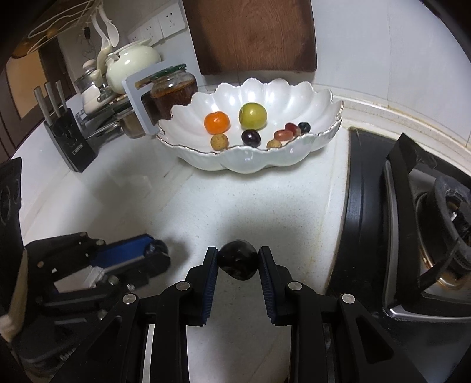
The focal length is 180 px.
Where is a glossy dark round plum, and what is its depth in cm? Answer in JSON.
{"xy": [238, 257], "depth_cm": 11.4}
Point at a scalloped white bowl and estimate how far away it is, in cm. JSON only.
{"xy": [287, 102], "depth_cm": 31.5}
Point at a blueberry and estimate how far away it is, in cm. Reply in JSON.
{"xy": [305, 127], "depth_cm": 25.1}
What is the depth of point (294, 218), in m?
0.18
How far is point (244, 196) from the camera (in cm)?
21.2
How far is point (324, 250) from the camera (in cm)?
15.1
